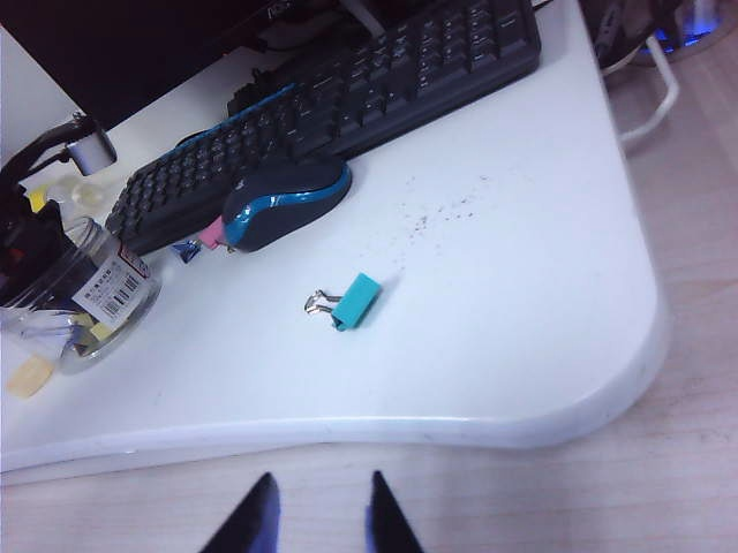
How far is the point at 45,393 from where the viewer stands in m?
0.384

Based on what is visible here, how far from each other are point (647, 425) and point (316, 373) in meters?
0.139

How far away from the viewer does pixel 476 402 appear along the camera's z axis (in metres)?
0.185

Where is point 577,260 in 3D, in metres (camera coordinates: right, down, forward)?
(0.079, -0.005, 0.206)

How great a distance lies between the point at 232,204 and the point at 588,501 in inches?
10.57

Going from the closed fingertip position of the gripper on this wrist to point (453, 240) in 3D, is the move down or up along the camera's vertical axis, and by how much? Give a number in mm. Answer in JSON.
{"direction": "up", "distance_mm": 54}

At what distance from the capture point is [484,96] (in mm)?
342

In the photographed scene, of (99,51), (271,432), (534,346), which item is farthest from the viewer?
(99,51)

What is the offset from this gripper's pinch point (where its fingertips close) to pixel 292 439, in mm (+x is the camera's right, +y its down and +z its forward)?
(-29, 37, 141)

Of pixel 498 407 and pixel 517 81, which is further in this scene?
pixel 517 81

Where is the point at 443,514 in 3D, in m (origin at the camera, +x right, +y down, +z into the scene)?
(0.028, 0.101, 0.222)

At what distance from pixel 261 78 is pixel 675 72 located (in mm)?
387

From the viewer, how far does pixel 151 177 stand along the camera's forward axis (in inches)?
20.89

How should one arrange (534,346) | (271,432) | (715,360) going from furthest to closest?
1. (271,432)
2. (715,360)
3. (534,346)

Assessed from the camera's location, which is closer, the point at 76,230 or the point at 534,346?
the point at 534,346

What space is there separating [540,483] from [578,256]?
0.302 feet

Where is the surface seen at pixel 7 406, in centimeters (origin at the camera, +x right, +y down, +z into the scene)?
(-28.3, 10.1, 40.4)

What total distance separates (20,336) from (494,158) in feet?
1.034

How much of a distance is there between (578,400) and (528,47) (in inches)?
9.29

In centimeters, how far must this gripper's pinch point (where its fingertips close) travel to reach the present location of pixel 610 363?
11.2

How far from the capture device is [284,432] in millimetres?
235

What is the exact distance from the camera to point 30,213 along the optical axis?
33.0 centimetres

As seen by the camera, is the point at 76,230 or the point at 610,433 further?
the point at 76,230

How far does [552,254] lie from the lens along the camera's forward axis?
21.6 cm

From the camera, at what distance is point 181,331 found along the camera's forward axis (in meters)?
0.338

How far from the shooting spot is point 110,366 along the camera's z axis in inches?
14.09

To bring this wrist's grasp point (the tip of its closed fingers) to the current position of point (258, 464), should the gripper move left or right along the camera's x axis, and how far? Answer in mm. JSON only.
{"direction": "left", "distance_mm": 56}
